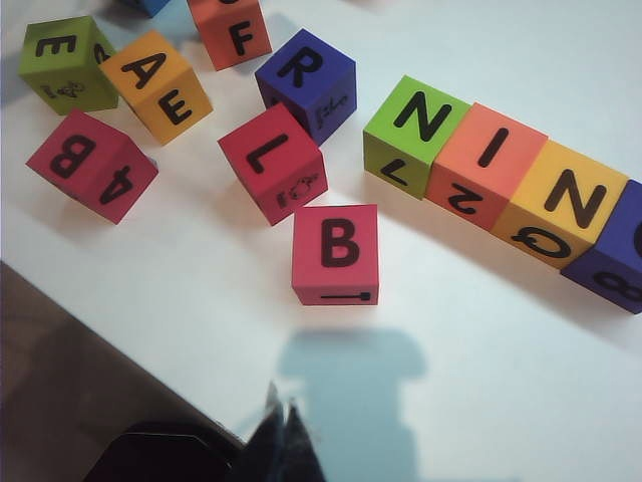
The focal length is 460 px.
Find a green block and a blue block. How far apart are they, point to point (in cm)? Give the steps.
Green block: at (417, 117), depth ≈ 29.3 cm
Blue block: at (308, 75), depth ≈ 31.3 cm
Gap across the image ≈ 7.9 cm
Depth gap = 31.3 − 29.3 = 2.0 cm
Straight-line distance = √(gap across the image² + depth gap²) = √(7.9² + 2.0²) = 8.1 cm
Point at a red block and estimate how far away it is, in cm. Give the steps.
Location: (92, 161)
Edge pixels: (70, 196), (119, 131)
Span in pixels = √((119 − 70)² + (196 − 131)²) = 81 px
True span ≈ 5.4 cm
Distance = focal length × true span / span in pixels = 460 × 5.4 / 81 = 30.7 cm
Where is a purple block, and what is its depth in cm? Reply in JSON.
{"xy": [609, 268], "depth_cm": 26.1}
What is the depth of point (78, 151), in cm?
30.8
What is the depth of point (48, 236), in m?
0.34
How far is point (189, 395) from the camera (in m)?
0.29
